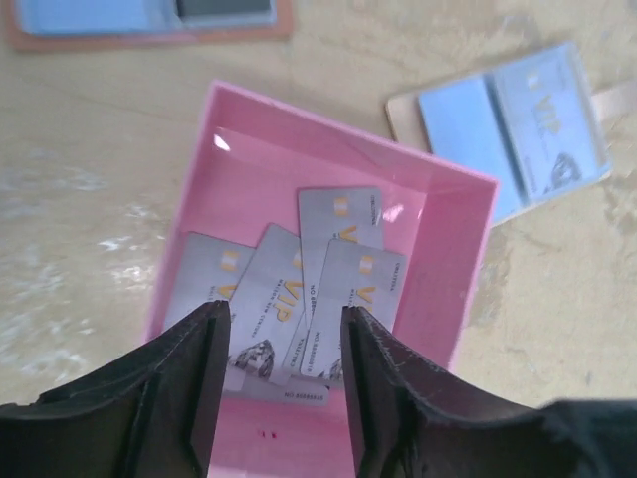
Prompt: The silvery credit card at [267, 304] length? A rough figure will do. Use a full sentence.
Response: The real-world length of the silvery credit card at [267, 304] comes to approximately 3 in.

